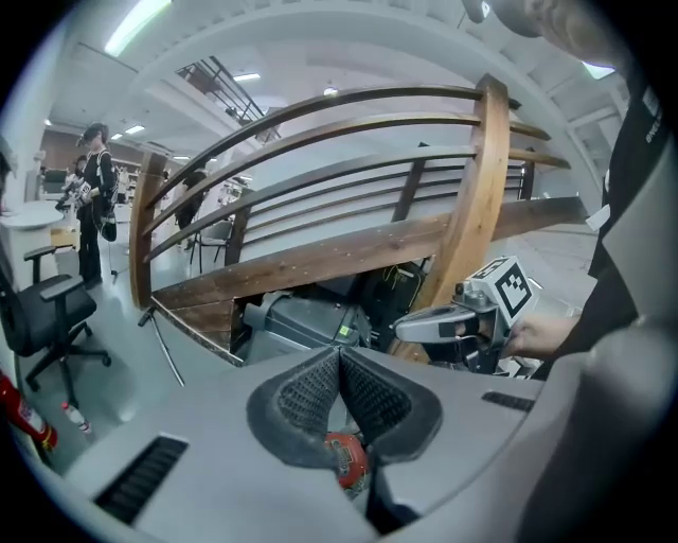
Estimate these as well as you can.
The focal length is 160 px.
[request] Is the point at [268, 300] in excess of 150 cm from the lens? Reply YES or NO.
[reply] NO
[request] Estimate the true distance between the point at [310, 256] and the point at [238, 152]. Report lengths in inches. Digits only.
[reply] 174.6
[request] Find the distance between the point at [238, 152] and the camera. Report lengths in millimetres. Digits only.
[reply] 3134
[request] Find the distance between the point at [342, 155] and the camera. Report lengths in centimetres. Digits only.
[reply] 205.3
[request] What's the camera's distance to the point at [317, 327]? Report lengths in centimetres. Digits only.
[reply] 71.4
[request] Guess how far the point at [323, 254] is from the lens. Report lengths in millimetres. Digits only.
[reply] 776
